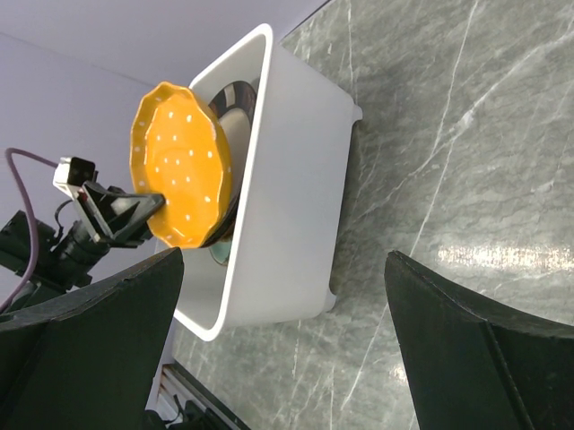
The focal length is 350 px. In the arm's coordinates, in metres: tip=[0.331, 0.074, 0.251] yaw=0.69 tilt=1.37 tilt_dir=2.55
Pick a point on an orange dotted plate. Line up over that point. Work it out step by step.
Orange dotted plate: pixel (180, 157)
Where the gripper would land: (528, 296)
Gap right in the image ~ -0.262 m
Gap up in the image ~ 0.172 m
Image right, in the arm's axes = (cos(yaw), sin(yaw)) = (cos(0.69), sin(0.69)) = (0.771, 0.637)
Image up, in the arm's axes = (-sin(yaw), cos(yaw)) = (-0.637, 0.771)
Move = gap right * image right + gap up * image up = -0.262 * (0.771, 0.637) + 0.172 * (-0.637, 0.771) = (-0.312, -0.034) m
Target = tip + move = (0.331, 0.074) + (-0.312, -0.034) = (0.019, 0.040) m
Distance to move = sqrt((-0.312)**2 + (-0.034)**2) = 0.314 m
Lined up to begin with (within 0.02 m)? 0.314 >= 0.02, so no
